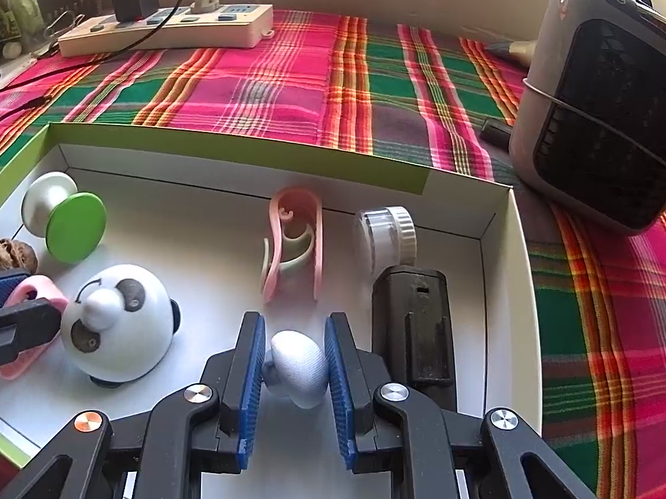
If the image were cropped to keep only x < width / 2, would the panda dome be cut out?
No
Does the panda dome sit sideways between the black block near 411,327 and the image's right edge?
No
